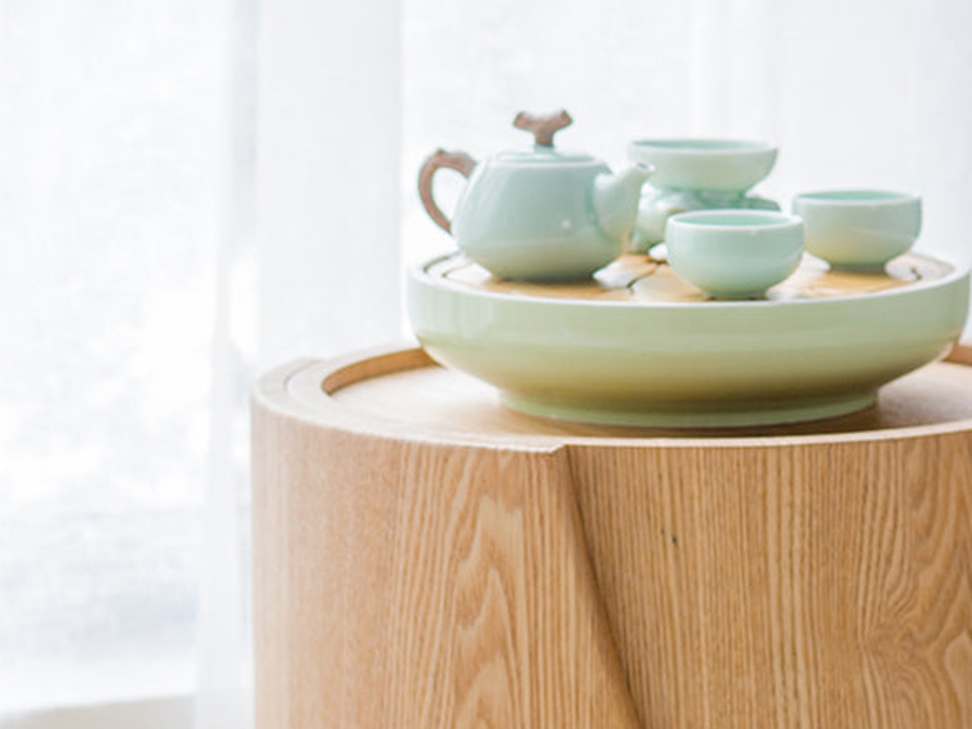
longest dimension the celadon tea cup at <734, 250>
Answer:
Roughly 0.2 feet.
I need the length of the green ceramic tray.
Answer:
That's around 0.9 feet.
How long would a straight line from the round wooden side table at <646, 718> to the celadon teapot at <538, 207> be?
Answer:
About 1.0 feet.
